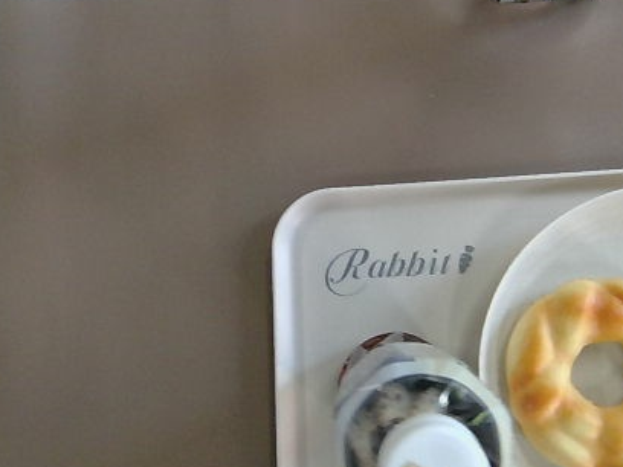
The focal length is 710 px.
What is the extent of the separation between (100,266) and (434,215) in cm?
20.8

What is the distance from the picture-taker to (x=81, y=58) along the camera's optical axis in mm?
460

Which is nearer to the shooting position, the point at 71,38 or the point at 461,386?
the point at 461,386

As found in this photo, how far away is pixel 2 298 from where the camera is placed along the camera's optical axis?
448 mm

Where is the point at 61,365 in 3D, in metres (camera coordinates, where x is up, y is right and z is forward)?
(-0.081, -0.152, 0.437)

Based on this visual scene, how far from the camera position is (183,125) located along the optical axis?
0.445m

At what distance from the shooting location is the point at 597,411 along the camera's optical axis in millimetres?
368

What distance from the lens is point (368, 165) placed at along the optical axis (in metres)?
0.426

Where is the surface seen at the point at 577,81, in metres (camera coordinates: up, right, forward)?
(0.090, 0.158, 0.413)

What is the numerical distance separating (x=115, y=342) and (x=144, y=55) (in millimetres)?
182

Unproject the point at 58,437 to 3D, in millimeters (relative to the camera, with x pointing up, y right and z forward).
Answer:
(-123, -152, 432)

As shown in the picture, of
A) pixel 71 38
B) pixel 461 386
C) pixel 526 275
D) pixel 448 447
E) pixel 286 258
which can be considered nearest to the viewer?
pixel 448 447

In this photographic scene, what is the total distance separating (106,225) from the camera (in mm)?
445

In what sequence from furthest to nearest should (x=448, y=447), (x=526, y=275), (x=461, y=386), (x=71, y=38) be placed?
(x=71, y=38) → (x=526, y=275) → (x=461, y=386) → (x=448, y=447)

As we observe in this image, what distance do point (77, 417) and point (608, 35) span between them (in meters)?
0.393

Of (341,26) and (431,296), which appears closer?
(431,296)

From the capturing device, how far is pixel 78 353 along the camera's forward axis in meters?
0.437

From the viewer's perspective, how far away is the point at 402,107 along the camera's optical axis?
1.400 feet

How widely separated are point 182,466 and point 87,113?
0.745 ft

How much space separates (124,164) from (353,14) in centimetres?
17.2

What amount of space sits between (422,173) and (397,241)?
0.044 meters

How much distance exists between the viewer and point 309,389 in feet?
1.357
